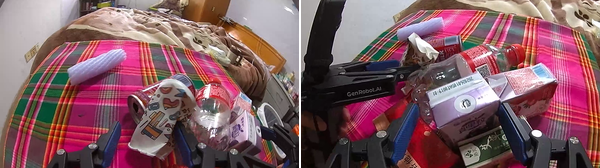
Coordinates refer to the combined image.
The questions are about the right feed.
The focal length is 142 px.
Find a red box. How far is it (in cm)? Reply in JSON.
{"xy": [424, 159], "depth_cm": 11.8}
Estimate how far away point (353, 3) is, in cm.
81.9
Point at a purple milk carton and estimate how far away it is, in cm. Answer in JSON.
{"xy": [465, 108], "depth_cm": 10.3}
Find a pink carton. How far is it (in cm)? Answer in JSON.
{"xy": [527, 92], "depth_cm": 11.7}
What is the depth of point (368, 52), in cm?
32.5
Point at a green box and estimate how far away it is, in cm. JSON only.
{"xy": [486, 150], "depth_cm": 10.7}
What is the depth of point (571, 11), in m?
0.447
